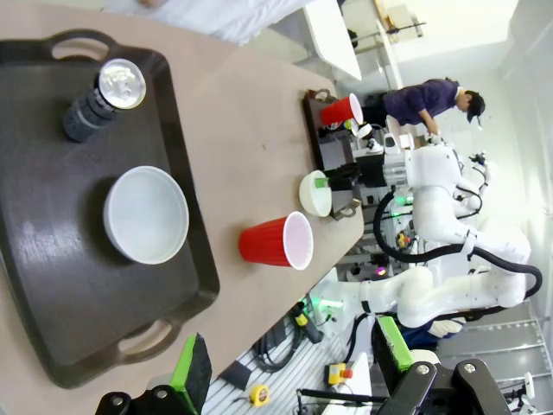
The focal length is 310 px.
Q1. Can you tell me whether the spot at (458, 227) or the spot at (288, 32) is closer to the camera?
A1. the spot at (458, 227)

Q2. What's the range from the camera to the spot at (154, 284)?
A2. 389 millimeters

Q3. In three-dimensional space, how far apart are the spot at (518, 120) and the spot at (154, 284)?
A3. 5039 millimeters

